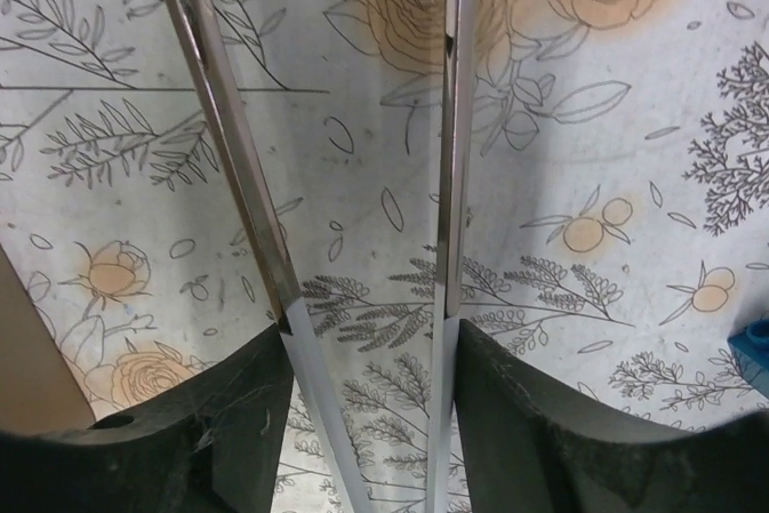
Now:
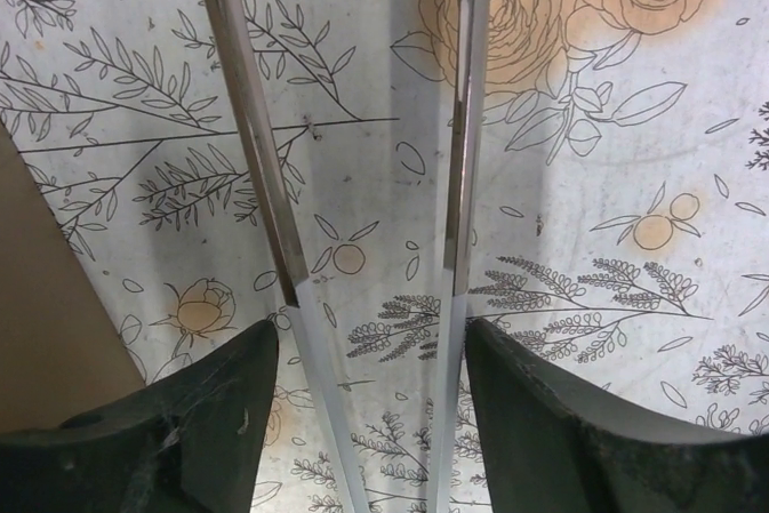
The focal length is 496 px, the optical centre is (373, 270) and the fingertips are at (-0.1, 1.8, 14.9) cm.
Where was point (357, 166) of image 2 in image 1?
[282, 138]
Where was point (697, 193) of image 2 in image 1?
[631, 199]
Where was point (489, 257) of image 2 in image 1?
[415, 245]
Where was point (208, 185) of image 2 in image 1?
[123, 143]
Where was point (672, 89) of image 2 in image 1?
[616, 89]
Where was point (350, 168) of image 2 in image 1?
[275, 139]
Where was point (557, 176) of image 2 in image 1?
[490, 168]
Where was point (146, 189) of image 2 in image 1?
[55, 141]
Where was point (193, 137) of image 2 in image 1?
[107, 90]
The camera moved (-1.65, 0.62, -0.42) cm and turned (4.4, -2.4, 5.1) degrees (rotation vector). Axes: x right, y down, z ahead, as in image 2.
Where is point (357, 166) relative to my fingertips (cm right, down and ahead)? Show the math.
In image 1: (282, 138)
Lens distortion: small
With the camera's turn undone = (282, 138) rotated by (-4.4, 2.4, -5.1) degrees = (295, 186)
Shift in x = 295 - 357 = -62 px
Pixels from centre = 295 - 373 = -78 px
Depth = (focal length * move right - pixels from centre * move ahead) / shift = (496 * (-1.65) - (-78) * (-0.42)) / (-62) = (-818.4 - 32.76) / (-62) = -851.16 / (-62) = 13.7 cm
Right of the camera = (x - centre x) * depth / focal length = (357 - 373) * 13.7 / 496 = -0.4 cm
Down from the camera = (y - centre y) * depth / focal length = (166 - 270) * 13.7 / 496 = -2.9 cm
From the fingertips = (right, down, depth) - fingertips = (-0.4, -2.9, 13.7) - (-0.1, 1.8, 14.9) = (-0.3, -4.7, -1.2) cm
Between the fingers? no
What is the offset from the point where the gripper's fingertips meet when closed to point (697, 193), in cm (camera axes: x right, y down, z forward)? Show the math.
In image 1: (631, 199)
Lens distortion: small
With the camera's turn undone = (631, 199) rotated by (-4.4, 2.4, -5.1) degrees = (649, 213)
Shift in x = 649 - 697 = -48 px
Pixels from centre = 649 - 373 = 276 px
Depth = (focal length * move right - pixels from centre * move ahead) / shift = (496 * (-1.65) - 276 * (-0.42)) / (-48) = (-818.4 - (-115.92)) / (-48) = -702.48 / (-48) = 14.6 cm
Right of the camera: about 9.7 cm
Down from the camera: about -2.3 cm
From the fingertips = (right, down, depth) - fingertips = (9.7, -2.3, 14.6) - (-0.1, 1.8, 14.9) = (9.8, -4.1, -0.3) cm
Between the fingers? no
